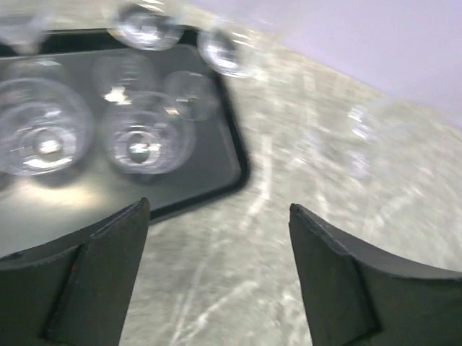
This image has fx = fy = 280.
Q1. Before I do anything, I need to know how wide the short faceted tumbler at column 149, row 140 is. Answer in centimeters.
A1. I'd put it at 11.4 centimeters.

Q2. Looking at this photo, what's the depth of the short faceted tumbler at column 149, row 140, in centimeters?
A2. Maybe 36.4 centimeters.

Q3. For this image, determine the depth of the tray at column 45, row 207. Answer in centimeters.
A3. 30.6 centimeters or so.

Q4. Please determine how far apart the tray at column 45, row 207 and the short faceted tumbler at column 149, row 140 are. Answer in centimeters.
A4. Around 13.9 centimeters, point to point.

